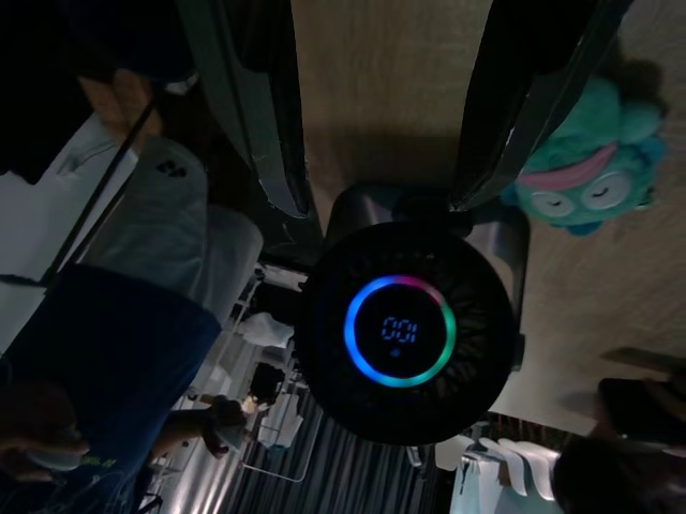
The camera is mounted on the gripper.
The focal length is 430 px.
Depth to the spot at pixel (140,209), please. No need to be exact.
859 mm
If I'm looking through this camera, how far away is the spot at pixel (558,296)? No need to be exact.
442 mm
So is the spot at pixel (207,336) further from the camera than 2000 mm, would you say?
no
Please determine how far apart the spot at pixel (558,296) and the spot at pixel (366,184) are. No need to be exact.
241 mm
